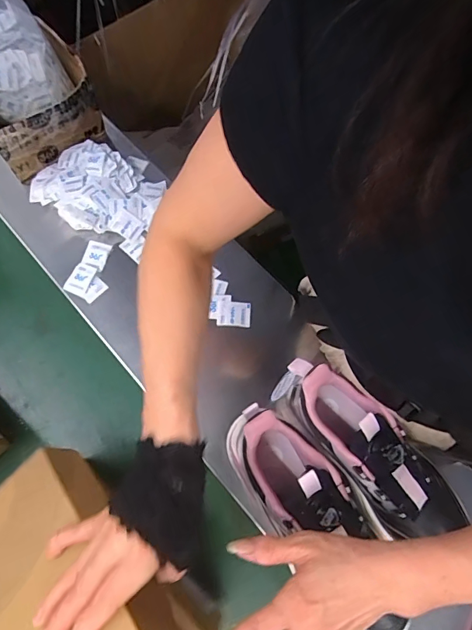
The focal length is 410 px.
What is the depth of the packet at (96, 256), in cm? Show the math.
Edge pixels: (109, 244), (98, 271)
Actual size ~ 4.2 cm
Apparent size = sqrt((109 - 98)**2 + (271 - 244)**2) = 29 px
Distance from the camera = focal length * actual size / apparent size = 410 * 4.2 / 29 = 59.4 cm
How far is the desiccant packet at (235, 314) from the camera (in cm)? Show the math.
Edge pixels: (217, 316), (250, 316)
Actual size ~ 4.6 cm
Apparent size = 250 - 217 = 33 px
Distance from the camera = focal length * actual size / apparent size = 410 * 4.6 / 33 = 57.2 cm
